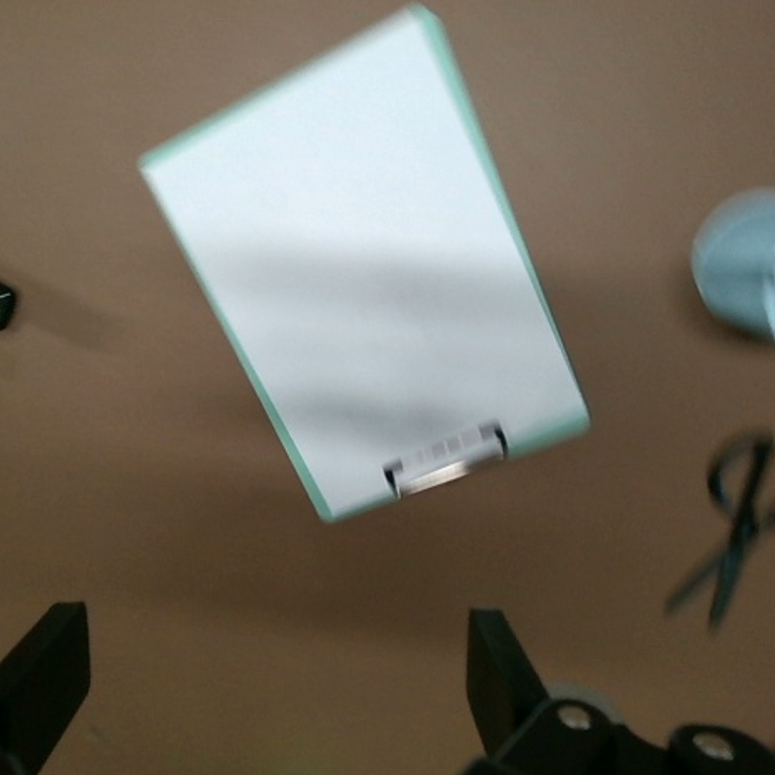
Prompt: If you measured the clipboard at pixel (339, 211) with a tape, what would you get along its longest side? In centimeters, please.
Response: approx. 30.8 centimetres

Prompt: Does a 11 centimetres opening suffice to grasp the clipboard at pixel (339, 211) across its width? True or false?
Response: false

